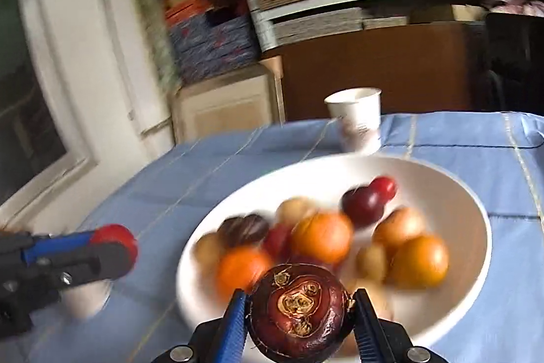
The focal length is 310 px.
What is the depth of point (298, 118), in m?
1.311
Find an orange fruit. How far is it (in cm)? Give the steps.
Position in the image: (323, 236)
Endpoints: (295, 226), (351, 243)
Apparent size = sqrt((351 - 295)^2 + (243 - 226)^2) = 59 px
Real size: about 4.4 cm
Distance from the camera = focal length * real size / apparent size = 310 * 4.4 / 59 = 23.1 cm
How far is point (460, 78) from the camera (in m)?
0.951
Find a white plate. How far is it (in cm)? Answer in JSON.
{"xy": [454, 212], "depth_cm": 23.7}
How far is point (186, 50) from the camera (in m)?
1.405
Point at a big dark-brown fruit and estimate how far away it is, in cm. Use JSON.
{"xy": [300, 316], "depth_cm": 10.5}
